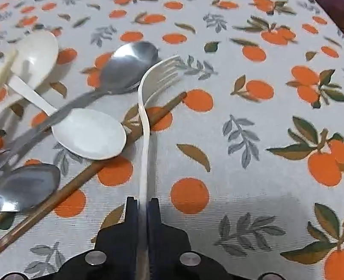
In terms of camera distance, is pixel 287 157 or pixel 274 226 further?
pixel 287 157

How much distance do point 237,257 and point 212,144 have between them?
0.069 meters

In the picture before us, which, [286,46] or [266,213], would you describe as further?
[286,46]

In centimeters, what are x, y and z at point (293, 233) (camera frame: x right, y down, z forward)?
(6.8, 5.1, 12.9)

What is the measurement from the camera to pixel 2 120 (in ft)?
0.567

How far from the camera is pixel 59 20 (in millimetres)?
254

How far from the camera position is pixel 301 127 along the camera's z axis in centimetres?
17.1

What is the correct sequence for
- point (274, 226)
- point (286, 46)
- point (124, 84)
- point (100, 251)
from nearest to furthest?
point (100, 251), point (274, 226), point (124, 84), point (286, 46)

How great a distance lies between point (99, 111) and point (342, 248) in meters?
0.181

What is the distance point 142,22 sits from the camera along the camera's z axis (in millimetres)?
243

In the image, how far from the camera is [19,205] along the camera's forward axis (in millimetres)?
133

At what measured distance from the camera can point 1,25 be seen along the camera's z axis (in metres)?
0.264

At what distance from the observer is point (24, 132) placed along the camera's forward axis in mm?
165

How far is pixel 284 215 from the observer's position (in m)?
0.135

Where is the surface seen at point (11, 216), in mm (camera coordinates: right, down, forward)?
(-95, 46, 131)

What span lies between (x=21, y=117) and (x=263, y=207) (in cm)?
17.6

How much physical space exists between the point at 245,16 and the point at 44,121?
22.5 centimetres

